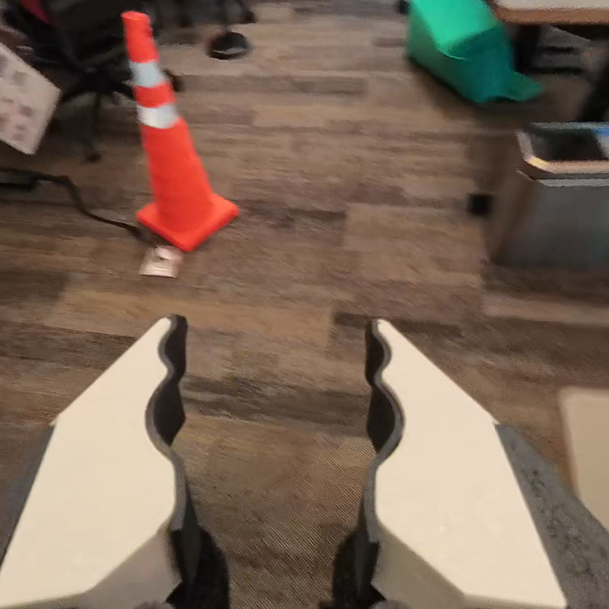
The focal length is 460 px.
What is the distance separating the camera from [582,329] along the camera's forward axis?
152.9cm

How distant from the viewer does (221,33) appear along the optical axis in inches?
114.83

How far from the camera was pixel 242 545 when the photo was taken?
3.666 ft

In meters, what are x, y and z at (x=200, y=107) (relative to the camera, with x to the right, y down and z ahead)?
(-0.532, -0.960, 2.438)

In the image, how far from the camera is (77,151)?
7.351ft

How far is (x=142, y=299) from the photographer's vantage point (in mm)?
1656

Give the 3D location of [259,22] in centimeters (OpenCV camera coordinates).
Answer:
(-28.1, -162.5, 297.0)

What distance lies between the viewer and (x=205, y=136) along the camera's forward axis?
2281 millimetres

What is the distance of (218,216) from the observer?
185.0 centimetres

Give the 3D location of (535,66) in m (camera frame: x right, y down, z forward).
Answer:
(1.106, -1.118, 2.485)

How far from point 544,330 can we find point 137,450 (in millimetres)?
1660

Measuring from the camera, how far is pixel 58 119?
2.421m

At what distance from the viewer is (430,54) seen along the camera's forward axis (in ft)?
7.672

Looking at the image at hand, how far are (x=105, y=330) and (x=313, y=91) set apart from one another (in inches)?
64.29
